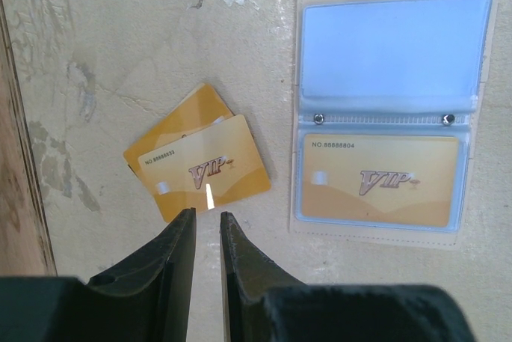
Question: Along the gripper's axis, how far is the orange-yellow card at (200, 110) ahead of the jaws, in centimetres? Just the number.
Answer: 9.1

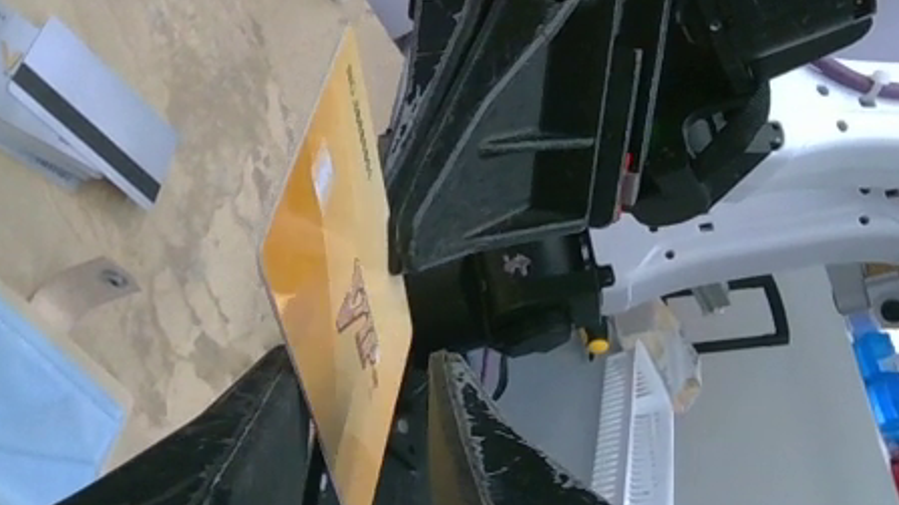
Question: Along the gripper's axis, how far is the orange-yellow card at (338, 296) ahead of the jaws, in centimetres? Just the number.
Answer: 0.6

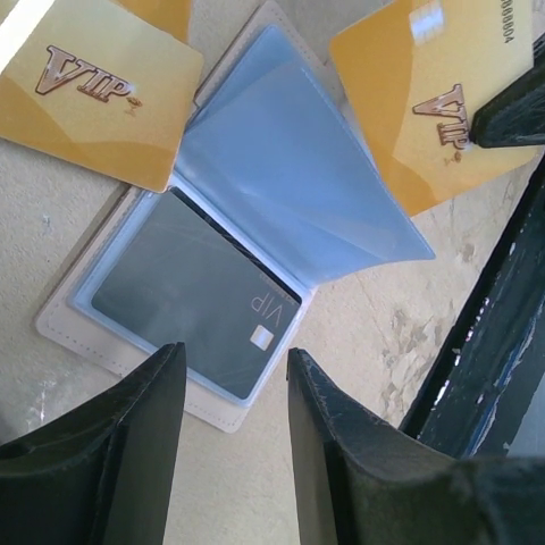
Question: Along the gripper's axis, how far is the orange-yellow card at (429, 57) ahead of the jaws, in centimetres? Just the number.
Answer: 5.5

